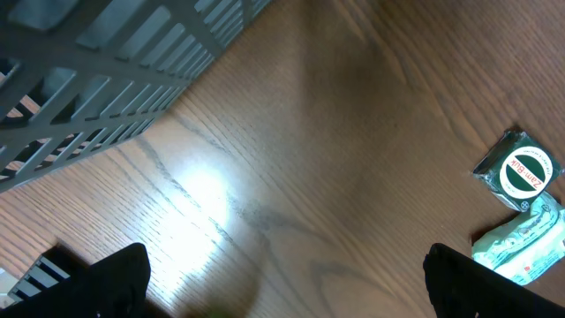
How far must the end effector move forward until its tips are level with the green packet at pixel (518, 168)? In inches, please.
In the pointing direction, the distance still to close between the jaws and the green packet at pixel (518, 168) is 7.6 inches.
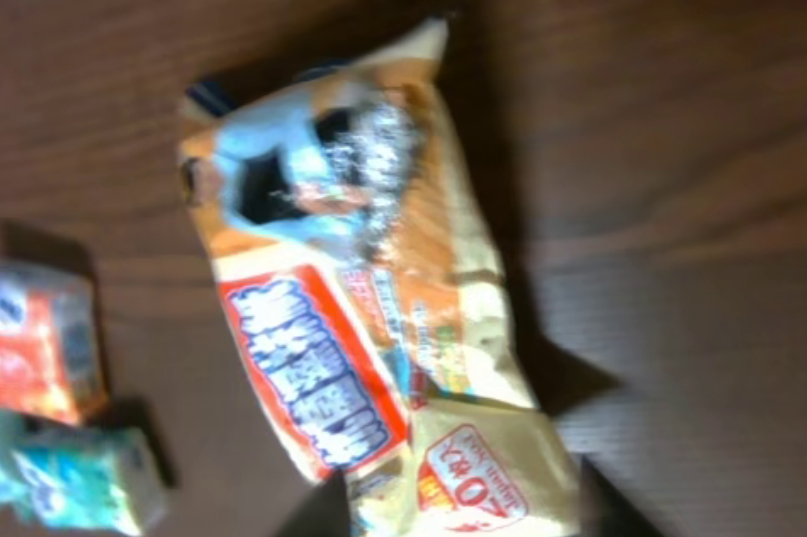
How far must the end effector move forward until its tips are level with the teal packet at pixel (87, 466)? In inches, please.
In the pointing direction, the distance still to close between the jaws and the teal packet at pixel (87, 466) is 5.7 inches.
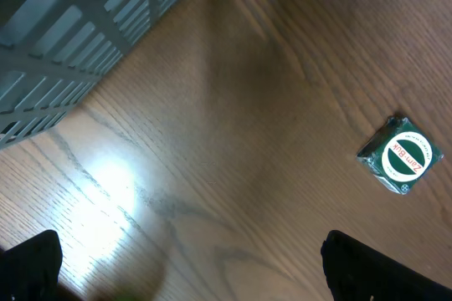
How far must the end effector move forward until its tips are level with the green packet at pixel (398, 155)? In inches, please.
In the pointing direction, the distance still to close between the jaws and the green packet at pixel (398, 155) is 7.8 inches.
